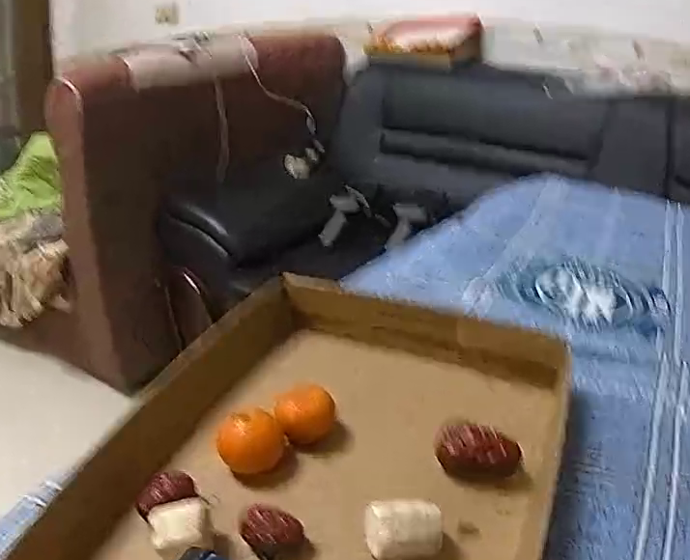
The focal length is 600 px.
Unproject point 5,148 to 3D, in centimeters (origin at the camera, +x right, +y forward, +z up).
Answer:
(-195.7, 293.9, 80.9)

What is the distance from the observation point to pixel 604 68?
1.43 metres

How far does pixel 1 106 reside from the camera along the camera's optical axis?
9.352 ft

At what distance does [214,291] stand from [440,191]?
63.0 centimetres

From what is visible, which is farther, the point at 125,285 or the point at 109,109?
the point at 125,285

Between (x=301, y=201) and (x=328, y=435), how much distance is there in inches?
50.89

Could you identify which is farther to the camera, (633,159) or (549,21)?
(549,21)

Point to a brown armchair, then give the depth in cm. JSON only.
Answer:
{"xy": [171, 147], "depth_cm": 152.5}

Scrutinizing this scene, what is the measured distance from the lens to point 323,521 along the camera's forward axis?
0.879 ft

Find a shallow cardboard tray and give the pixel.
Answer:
(529, 504)

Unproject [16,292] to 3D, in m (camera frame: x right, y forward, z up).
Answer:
(-1.111, 1.785, 0.007)

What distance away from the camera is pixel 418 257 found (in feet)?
1.79

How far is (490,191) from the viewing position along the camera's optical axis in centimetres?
147.5

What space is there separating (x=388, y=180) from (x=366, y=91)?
1.045 feet

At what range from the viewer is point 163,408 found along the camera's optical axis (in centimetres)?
31.5

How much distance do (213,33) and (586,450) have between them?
8.056 feet

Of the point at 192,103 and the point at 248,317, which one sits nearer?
the point at 248,317

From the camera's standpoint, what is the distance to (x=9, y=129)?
2935 millimetres

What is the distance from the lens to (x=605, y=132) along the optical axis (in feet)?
4.37
